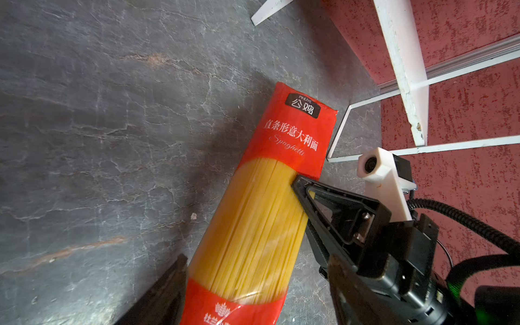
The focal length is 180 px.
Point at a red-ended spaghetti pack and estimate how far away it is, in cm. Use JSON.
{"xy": [241, 267], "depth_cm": 13.8}
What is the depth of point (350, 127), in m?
0.498
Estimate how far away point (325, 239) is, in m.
0.154
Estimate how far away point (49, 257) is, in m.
0.134
